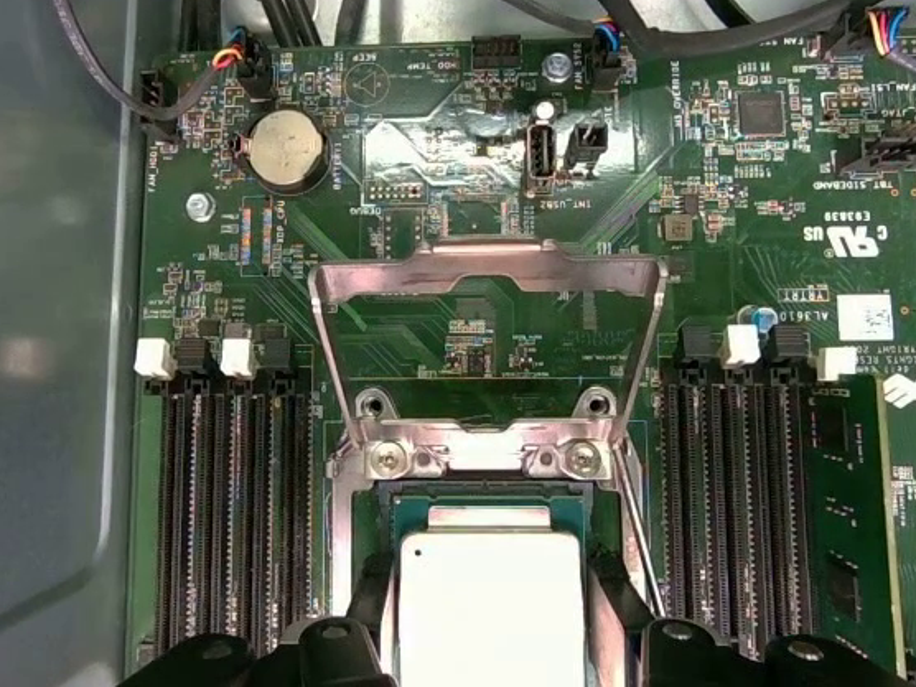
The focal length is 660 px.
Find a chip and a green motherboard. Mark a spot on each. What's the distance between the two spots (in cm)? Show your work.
Chip: pixel (761, 111), depth ~ 16.7 cm
Green motherboard: pixel (794, 180), depth ~ 16.4 cm
Gap in the image plane ~ 2.0 cm
Depth gap = 16.7 - 16.4 = 0.3 cm
Straight-line distance = sqrt(gap in the image plane**2 + depth gap**2) = sqrt(2.0**2 + 0.3**2) = 2.0 cm
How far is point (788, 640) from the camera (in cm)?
10.4
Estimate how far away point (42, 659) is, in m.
0.135
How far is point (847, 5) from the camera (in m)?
0.158
